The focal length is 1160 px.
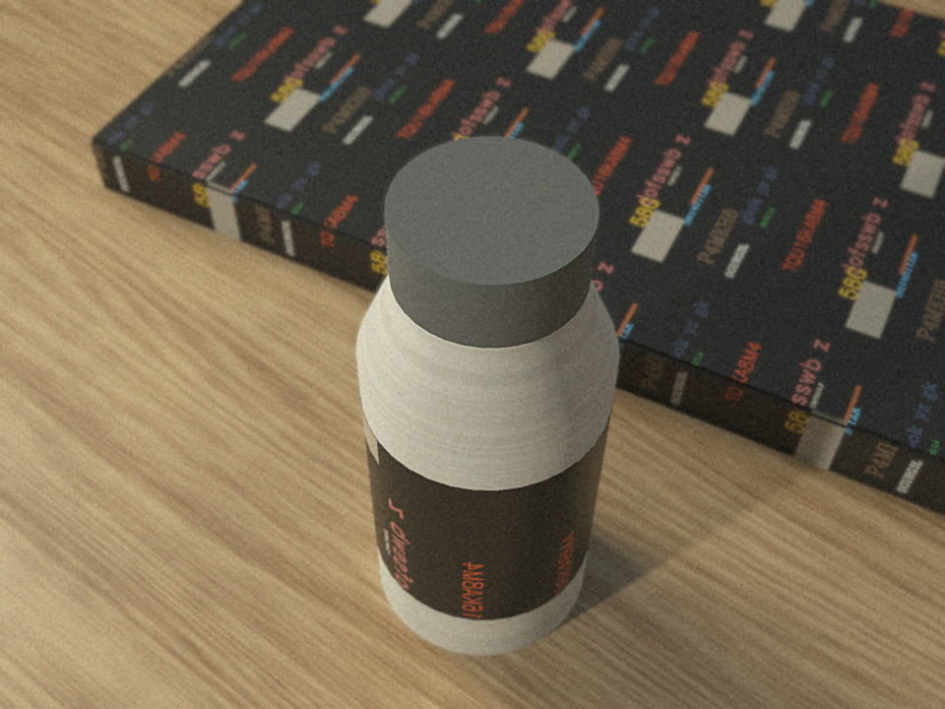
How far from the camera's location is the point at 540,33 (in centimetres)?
32.5

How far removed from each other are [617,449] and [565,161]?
10.3 centimetres

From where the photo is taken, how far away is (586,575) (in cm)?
23.6

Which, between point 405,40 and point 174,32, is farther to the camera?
point 174,32

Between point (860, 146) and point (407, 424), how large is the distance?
0.18 m

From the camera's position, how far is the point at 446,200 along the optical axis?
0.16m

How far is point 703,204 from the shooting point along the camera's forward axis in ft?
0.92

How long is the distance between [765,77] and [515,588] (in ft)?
0.57

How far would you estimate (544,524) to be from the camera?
19.1cm

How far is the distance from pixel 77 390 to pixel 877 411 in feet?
0.58

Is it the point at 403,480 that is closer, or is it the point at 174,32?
the point at 403,480

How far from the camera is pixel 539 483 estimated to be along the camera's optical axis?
180mm

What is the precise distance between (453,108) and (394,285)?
0.490 ft

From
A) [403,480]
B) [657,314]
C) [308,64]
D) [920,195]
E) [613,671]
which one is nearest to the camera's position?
[403,480]

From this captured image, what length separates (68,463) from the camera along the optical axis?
0.828 ft

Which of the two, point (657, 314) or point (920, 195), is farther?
point (920, 195)

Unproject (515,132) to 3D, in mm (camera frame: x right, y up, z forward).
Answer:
(11, 57, 298)

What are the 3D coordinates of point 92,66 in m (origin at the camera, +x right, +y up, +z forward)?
(-0.112, 0.085, 0.342)

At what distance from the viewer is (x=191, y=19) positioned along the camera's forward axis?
0.36 m

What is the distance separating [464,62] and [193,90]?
73 millimetres

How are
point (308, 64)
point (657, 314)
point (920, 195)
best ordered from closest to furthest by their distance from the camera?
point (657, 314)
point (920, 195)
point (308, 64)

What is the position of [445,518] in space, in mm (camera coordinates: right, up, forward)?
(-4, -27, 188)

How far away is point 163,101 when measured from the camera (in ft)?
1.00
